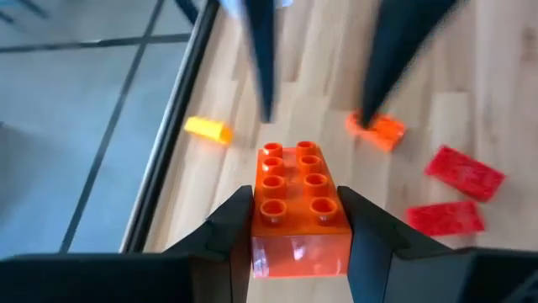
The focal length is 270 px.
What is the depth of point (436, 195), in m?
0.299
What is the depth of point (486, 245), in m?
0.270
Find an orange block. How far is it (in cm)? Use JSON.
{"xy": [301, 230], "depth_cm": 8.4}
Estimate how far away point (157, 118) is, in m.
1.699
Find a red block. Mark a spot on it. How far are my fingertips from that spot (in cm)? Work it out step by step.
Where the fingertips would meet: at (296, 201), depth ≈ 11.0 cm
Red block: at (477, 180), depth ≈ 27.3 cm
Forward = object depth − fingertip depth = 27.3 − 11.0 = 16.3 cm
Right of the fingertips ≈ 19.8 cm
Down from the fingertips ≈ 0.8 cm
Straight-line distance = √(forward² + right² + down²) = √(16.3² + 19.8² + 0.8²) = 25.7 cm
